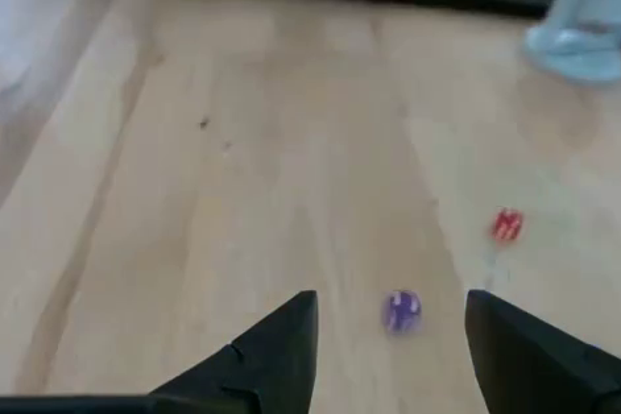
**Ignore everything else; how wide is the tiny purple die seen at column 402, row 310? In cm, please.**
1.9 cm

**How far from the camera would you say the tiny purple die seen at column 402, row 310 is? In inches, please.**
8.2 in

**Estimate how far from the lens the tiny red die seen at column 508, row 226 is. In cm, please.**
25.4 cm

